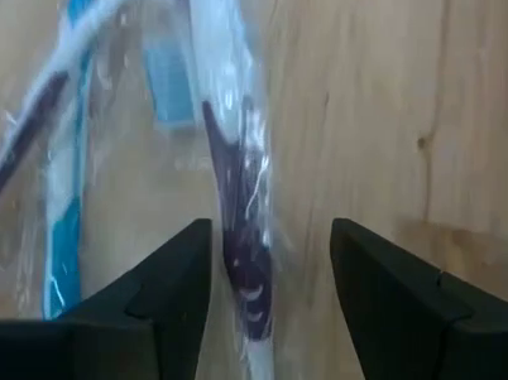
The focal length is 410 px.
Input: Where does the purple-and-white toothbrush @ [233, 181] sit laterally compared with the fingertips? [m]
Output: left 0.013 meters
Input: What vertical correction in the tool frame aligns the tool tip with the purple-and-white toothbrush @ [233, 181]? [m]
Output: up 0.010 meters
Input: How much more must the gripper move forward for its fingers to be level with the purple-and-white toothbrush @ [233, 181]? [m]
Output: around 0.011 meters
